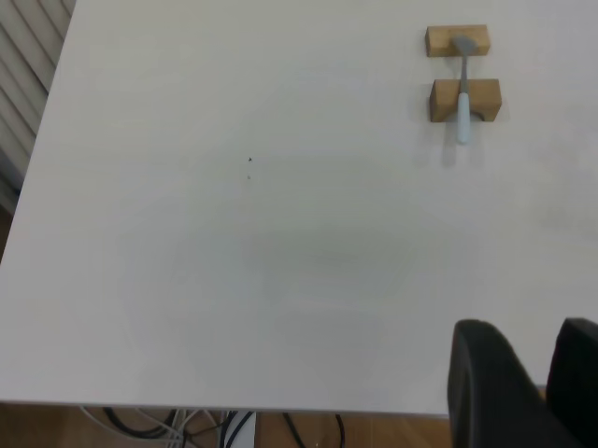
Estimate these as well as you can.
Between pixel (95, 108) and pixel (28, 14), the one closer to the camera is pixel (95, 108).
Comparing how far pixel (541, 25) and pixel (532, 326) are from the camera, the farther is pixel (541, 25).
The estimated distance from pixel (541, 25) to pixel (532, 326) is 13 in.
